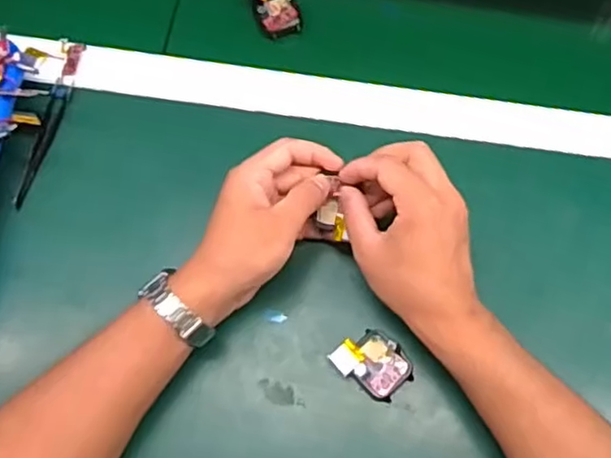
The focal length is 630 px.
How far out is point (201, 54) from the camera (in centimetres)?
57.5

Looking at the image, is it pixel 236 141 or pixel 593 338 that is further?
pixel 236 141

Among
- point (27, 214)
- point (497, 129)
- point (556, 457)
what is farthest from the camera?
point (497, 129)

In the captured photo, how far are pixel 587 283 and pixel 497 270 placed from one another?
68 millimetres

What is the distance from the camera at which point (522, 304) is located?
46.9cm

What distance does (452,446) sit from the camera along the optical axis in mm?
430

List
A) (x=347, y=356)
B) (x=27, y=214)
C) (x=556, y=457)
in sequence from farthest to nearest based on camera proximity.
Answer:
1. (x=27, y=214)
2. (x=347, y=356)
3. (x=556, y=457)

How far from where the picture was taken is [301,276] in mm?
485

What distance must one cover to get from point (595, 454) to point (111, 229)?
37.8cm

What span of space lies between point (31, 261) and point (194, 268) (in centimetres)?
15.3

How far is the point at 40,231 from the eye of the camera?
0.507 m

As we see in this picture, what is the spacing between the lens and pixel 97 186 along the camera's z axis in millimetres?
517

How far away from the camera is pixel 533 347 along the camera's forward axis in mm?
458

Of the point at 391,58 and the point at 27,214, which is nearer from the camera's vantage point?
the point at 27,214

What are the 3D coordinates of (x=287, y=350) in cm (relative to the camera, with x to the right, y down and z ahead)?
(-1.3, 8.9, 46.3)

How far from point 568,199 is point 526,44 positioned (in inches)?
6.55

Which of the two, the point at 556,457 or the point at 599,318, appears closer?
the point at 556,457

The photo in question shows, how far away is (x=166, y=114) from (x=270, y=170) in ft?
0.445

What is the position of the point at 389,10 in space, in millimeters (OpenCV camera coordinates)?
(77, -199, 579)

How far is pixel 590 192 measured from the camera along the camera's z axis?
1.601ft

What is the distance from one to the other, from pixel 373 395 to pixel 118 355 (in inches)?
6.85

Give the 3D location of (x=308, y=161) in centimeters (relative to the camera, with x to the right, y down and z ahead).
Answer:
(0.3, -4.8, 45.6)

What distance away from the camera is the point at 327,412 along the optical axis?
44.7cm
